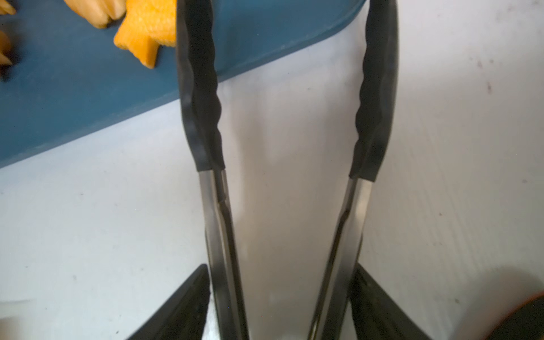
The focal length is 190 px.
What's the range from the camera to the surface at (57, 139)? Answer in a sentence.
I'd say 13.1 centimetres.
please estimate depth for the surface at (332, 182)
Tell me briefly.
Roughly 11.0 centimetres from the viewpoint.
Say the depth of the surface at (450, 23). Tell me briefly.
Roughly 11.4 centimetres from the viewpoint.
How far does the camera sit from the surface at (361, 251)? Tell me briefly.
Roughly 10.3 centimetres.
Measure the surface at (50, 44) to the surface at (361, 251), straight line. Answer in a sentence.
They're about 25.5 centimetres apart.
